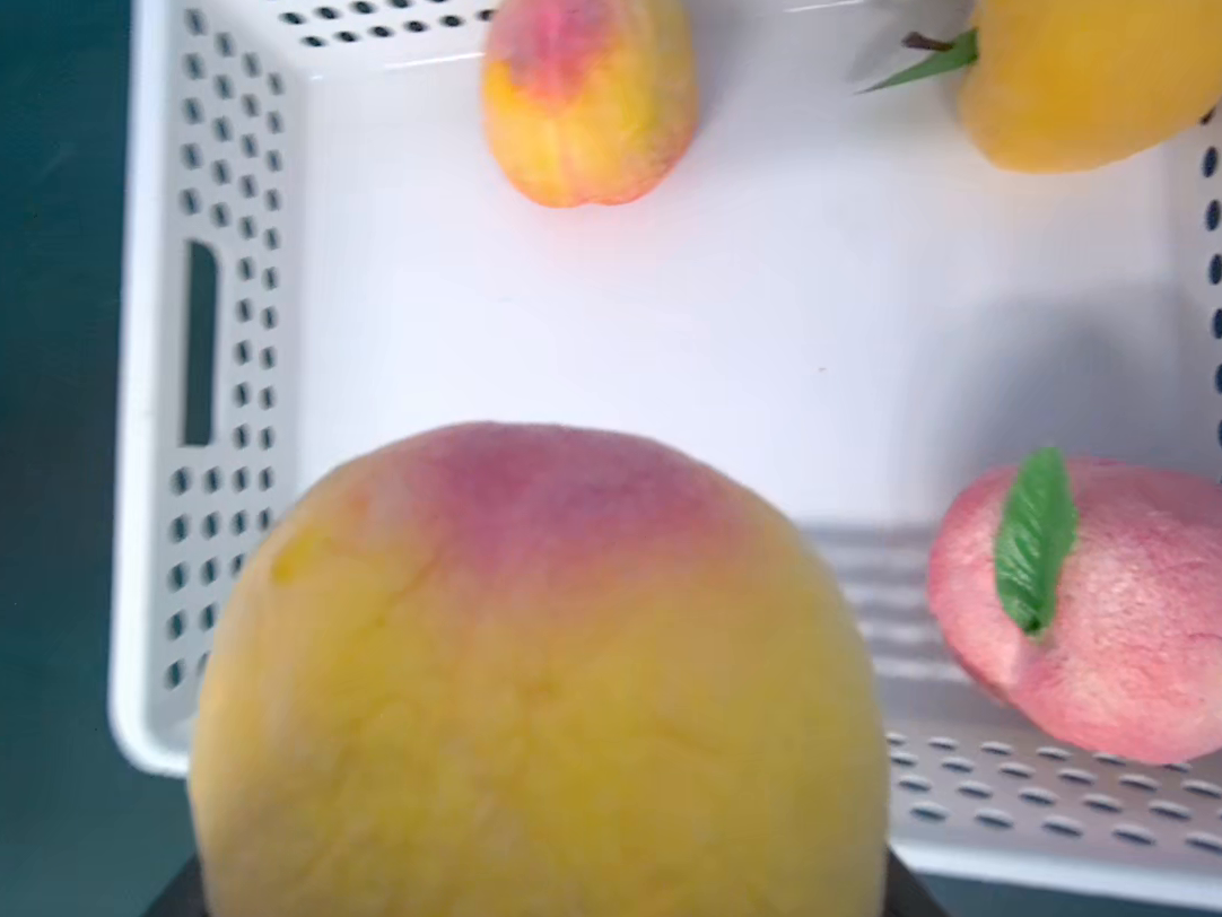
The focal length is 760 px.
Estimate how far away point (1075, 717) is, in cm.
19.3
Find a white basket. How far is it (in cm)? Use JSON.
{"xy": [854, 312], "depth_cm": 26.3}
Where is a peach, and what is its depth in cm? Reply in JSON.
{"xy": [538, 782], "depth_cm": 5.9}
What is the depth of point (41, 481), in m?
0.356
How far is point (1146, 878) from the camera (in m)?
0.170
